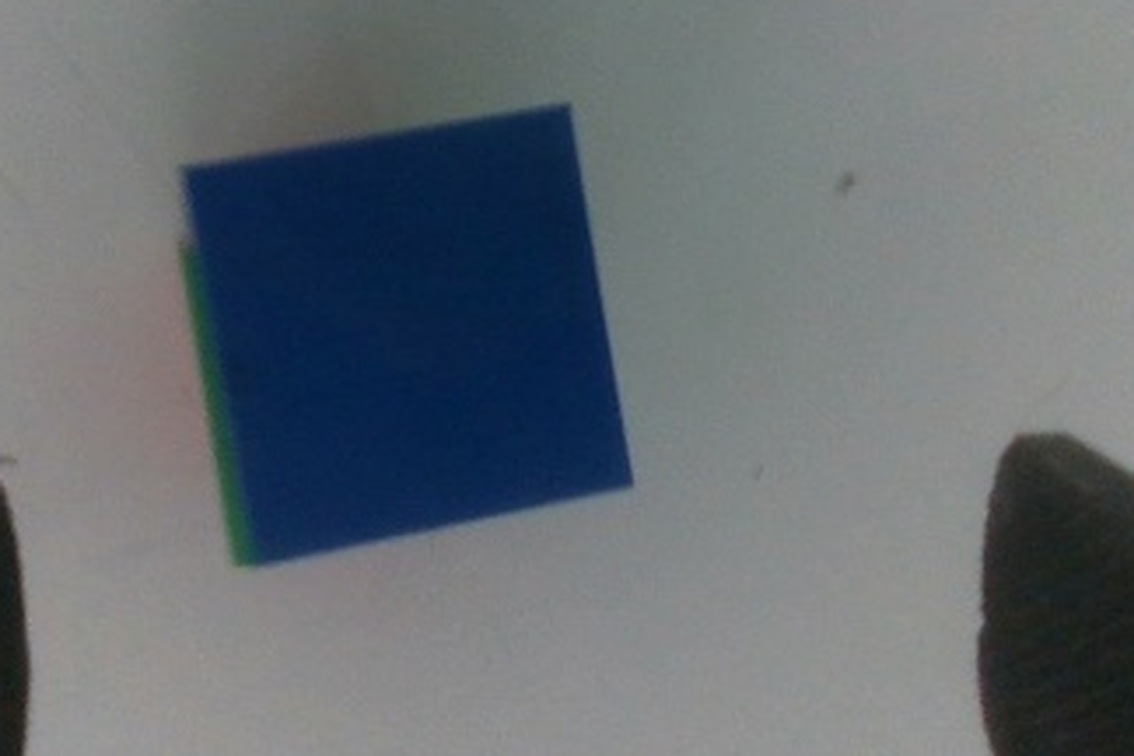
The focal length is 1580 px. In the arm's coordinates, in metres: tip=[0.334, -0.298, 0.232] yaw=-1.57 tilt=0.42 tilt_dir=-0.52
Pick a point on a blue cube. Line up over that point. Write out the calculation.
Blue cube: at (407, 330)
Where the gripper would land: (374, 442)
Gap right in the picture ≈ 0.004 m
Gap up in the picture ≈ 0.012 m
Picture right, in the arm's axes = (cos(yaw), sin(yaw)) = (cos(-1.57), sin(-1.57)) = (0.001, -1.000)
Picture up, in the arm's axes = (-sin(yaw), cos(yaw)) = (1.000, 0.001)
Move = gap right × picture right + gap up × picture up = 0.004 × (0.001, -1.000) + 0.012 × (1.000, 0.001) = (0.012, -0.004) m
Target = tip + move = (0.334, -0.298) + (0.012, -0.004) = (0.346, -0.302) m
Length of the move = √(0.012² + (-0.004)²) = 0.013 m
Lined up already (within 0.02 m)? 0.013 < 0.02, so yes
